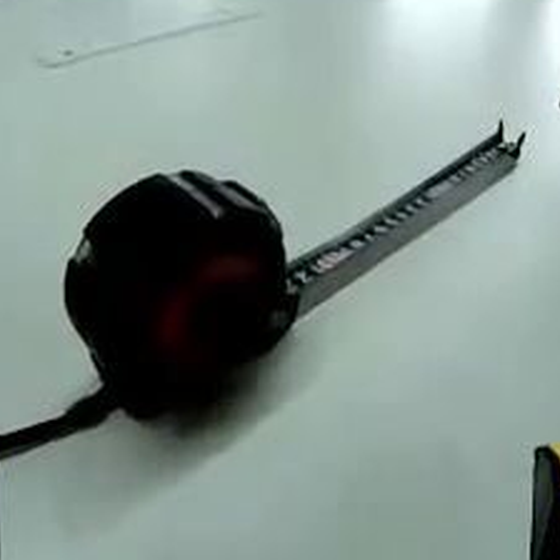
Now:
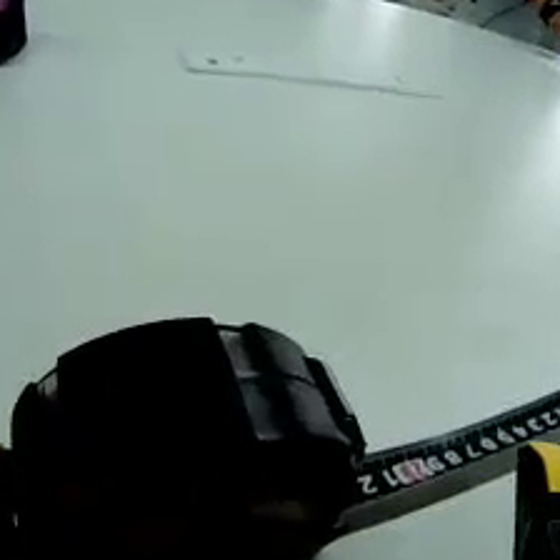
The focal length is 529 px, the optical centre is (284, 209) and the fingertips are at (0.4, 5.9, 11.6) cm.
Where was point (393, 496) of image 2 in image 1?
[322, 282]
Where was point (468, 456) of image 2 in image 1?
[368, 240]
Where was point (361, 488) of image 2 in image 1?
[299, 282]
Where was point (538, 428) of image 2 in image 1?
[414, 210]
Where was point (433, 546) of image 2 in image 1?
[363, 308]
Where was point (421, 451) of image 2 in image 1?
[333, 246]
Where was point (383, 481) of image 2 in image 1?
[313, 271]
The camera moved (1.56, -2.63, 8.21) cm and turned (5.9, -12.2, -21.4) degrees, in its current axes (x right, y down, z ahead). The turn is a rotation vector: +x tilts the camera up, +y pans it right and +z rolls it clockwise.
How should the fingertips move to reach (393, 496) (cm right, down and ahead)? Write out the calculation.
In image 1: (322, 282)
Lens distortion: too large to triangulate
Estimated depth ≈ 16.6 cm
Right of the camera ≈ 3.9 cm
Down from the camera ≈ 10.3 cm
Offset = (right, down, depth) − fingertips = (3.9, 10.3, 16.6) − (0.4, 5.9, 11.6) = (3.5, 4.4, 5.0) cm
If I closed now, would that point be between the fingertips? no
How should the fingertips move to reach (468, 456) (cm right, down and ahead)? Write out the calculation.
In image 1: (368, 240)
Lens distortion: too large to triangulate
Estimated depth ≈ 18.3 cm
Right of the camera ≈ 7.3 cm
Down from the camera ≈ 9.7 cm
Offset = (right, down, depth) − fingertips = (7.3, 9.7, 18.3) − (0.4, 5.9, 11.6) = (6.9, 3.8, 6.7) cm
If I closed now, would that point be between the fingertips? no
